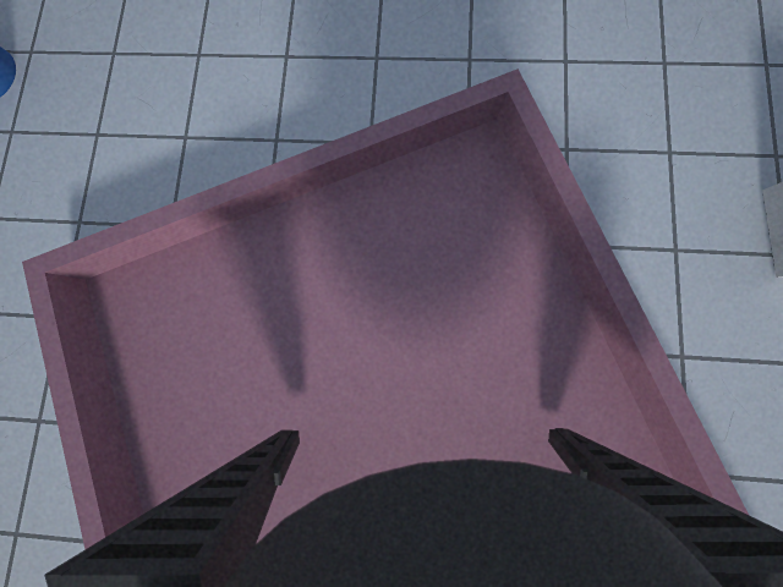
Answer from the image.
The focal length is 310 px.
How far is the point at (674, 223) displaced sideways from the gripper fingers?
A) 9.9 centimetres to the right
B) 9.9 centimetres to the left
A
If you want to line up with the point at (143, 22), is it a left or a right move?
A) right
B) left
B
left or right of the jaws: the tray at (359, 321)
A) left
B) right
A
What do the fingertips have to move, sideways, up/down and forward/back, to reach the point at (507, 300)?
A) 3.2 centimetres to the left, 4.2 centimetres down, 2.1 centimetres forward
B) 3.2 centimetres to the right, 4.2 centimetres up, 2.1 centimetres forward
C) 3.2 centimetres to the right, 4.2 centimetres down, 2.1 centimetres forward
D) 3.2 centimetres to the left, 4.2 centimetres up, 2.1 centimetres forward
B
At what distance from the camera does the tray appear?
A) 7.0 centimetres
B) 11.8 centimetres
B
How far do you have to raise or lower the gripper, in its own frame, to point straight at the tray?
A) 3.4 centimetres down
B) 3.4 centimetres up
B
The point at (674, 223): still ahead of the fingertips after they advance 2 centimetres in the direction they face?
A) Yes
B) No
A
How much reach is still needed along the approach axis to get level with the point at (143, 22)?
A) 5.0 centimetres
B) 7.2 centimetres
B
